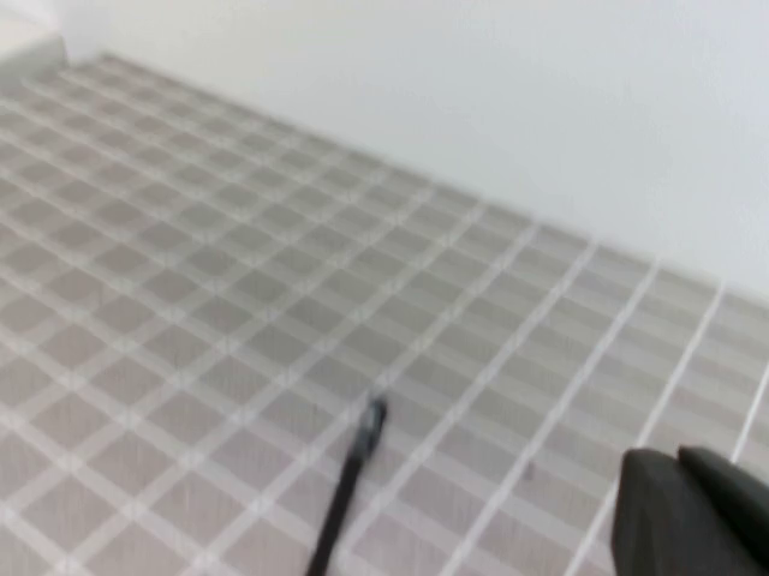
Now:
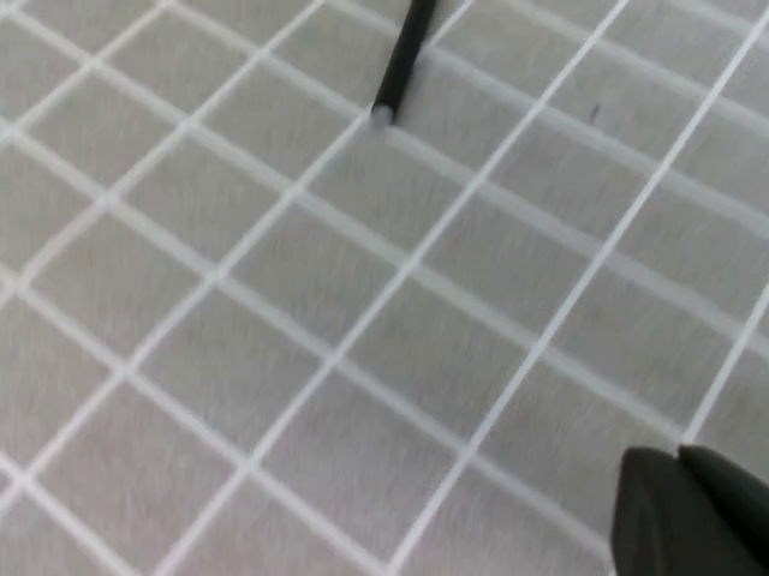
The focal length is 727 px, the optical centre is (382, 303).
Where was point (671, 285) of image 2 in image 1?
out of view
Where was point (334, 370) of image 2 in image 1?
out of view
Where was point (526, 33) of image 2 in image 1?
[405, 487]
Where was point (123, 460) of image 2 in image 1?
out of view
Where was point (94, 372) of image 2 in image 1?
out of view
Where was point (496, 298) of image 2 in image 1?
out of view
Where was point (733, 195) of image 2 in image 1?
out of view
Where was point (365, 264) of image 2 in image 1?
out of view
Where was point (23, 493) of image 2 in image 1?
out of view
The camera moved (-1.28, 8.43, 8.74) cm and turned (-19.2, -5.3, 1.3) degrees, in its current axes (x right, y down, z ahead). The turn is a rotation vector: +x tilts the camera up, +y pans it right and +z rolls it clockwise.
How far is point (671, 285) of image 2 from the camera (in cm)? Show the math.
Match in image 1: out of view, so can't triangulate
Depth by eye ≈ 26.7 cm
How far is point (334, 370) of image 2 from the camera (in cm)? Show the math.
Match in image 1: out of view, so can't triangulate
Depth by eye ≈ 24.6 cm
